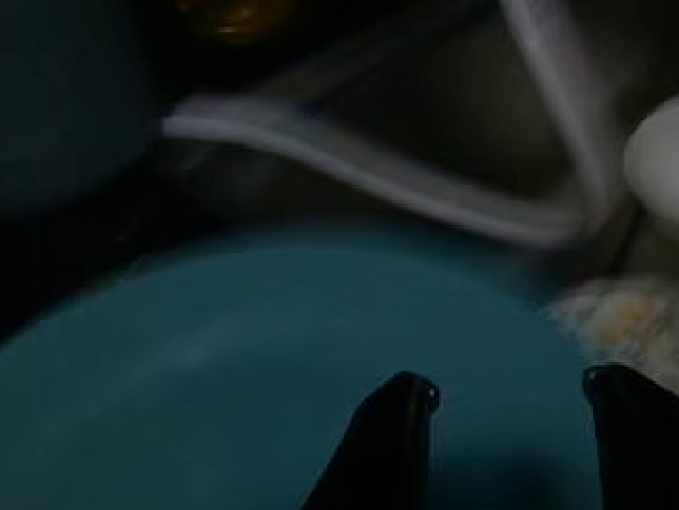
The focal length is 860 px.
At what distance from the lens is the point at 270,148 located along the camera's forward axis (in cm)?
38.8

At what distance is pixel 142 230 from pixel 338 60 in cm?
14.7

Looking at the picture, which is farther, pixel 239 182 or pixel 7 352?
pixel 239 182

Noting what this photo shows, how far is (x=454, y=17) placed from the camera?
0.462 m

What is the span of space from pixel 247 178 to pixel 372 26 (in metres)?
0.126

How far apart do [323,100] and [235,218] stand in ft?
0.336

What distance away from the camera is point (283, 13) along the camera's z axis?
0.450 metres

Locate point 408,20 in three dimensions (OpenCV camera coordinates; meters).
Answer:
(0.036, -0.123, 0.450)

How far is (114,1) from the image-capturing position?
33.1 cm

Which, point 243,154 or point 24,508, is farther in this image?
point 243,154

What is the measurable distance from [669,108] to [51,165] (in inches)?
17.07

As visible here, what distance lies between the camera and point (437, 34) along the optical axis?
45.6 centimetres

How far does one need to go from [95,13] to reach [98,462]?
0.578 ft

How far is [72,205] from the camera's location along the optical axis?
35.5 cm

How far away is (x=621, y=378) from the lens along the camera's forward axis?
98 mm

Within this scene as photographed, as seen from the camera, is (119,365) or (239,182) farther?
(239,182)

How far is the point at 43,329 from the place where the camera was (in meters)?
0.237

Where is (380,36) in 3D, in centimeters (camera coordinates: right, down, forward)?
(2.2, -11.1, 44.2)

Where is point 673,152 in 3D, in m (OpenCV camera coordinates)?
(0.230, -0.071, 0.568)

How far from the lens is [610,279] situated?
54.9 centimetres

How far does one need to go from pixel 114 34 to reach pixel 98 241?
7.8 cm
